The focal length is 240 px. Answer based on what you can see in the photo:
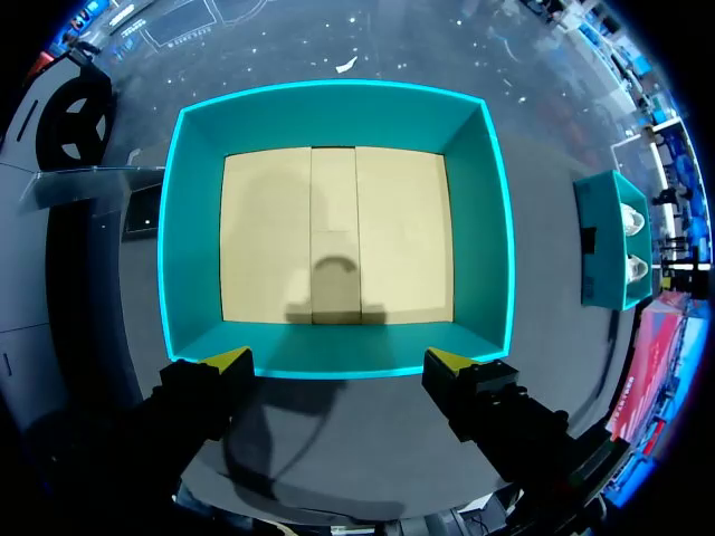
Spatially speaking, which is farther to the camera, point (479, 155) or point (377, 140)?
point (377, 140)

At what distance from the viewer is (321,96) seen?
214 mm

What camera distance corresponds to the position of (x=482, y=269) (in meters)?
0.260

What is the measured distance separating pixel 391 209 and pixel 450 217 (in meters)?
0.095

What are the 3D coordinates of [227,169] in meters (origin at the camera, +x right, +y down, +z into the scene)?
(-0.196, -0.157, 0.321)

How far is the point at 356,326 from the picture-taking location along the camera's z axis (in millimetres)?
323

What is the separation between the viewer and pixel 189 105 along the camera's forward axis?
12.38 inches

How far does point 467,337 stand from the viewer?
0.260 m

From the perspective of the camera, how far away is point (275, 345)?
0.824 feet

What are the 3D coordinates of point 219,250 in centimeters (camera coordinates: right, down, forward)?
(-20.0, -2.5, 32.5)

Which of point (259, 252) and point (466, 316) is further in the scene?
point (259, 252)

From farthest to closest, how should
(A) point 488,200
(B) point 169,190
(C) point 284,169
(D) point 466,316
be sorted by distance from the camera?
(C) point 284,169 > (D) point 466,316 > (A) point 488,200 > (B) point 169,190

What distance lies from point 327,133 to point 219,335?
30.8 centimetres

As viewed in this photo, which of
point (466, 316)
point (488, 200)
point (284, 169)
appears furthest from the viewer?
point (284, 169)

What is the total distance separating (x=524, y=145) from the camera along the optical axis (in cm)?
34.1

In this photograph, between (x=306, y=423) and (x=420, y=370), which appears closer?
(x=420, y=370)

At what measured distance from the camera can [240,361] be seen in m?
0.090

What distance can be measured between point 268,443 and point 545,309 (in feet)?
1.975

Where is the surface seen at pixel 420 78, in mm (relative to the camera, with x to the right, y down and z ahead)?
(136, -360, 330)

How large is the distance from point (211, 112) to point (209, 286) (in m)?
0.236

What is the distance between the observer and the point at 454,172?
0.309 meters

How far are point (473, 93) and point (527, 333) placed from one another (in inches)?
19.38

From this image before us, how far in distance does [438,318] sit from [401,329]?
0.232 ft
